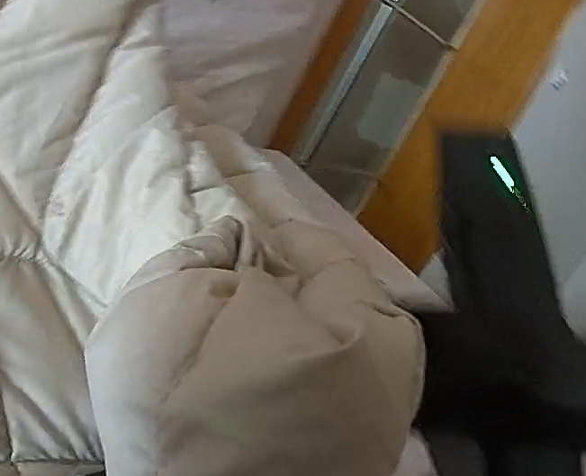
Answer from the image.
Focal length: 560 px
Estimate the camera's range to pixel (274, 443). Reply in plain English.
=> Roughly 0.2 ft from the viewpoint.
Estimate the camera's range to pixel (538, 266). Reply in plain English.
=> Roughly 0.5 ft from the viewpoint.
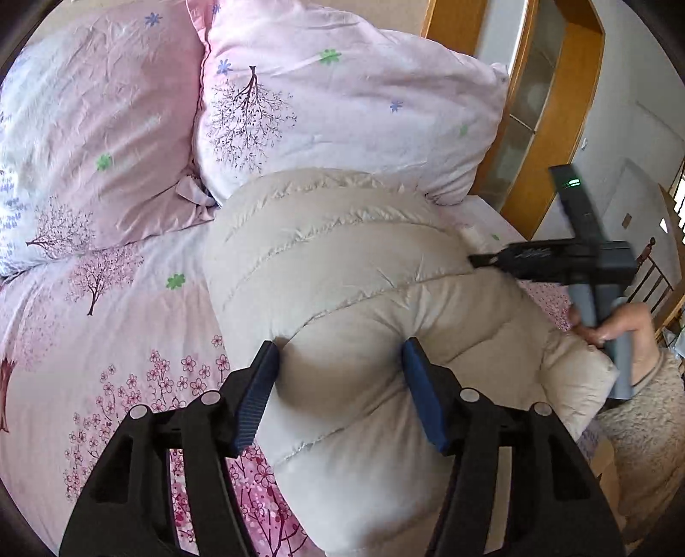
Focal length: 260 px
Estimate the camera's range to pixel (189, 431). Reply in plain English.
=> Roughly 0.2 ft from the viewpoint.
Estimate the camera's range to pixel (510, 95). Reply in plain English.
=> Roughly 1.7 ft from the viewpoint.
